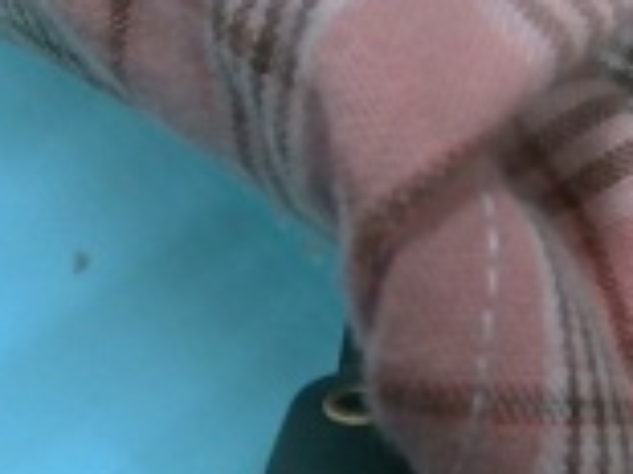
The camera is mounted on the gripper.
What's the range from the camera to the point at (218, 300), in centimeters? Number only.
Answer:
26.4
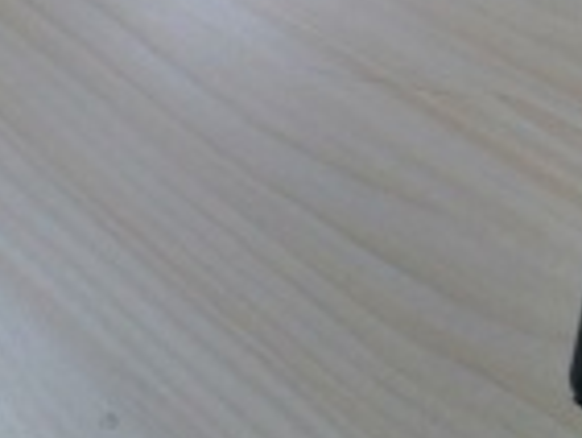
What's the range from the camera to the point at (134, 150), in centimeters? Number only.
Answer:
22.8
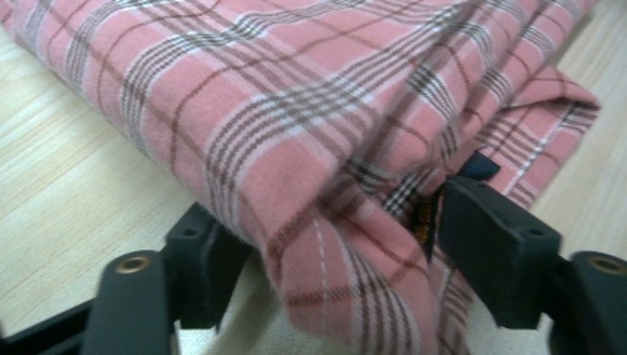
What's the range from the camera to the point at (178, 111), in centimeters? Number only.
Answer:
6.2
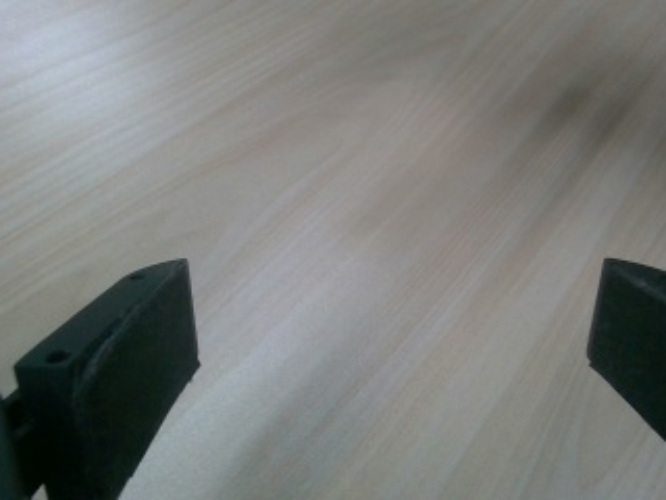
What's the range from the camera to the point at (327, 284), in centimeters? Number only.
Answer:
18.7
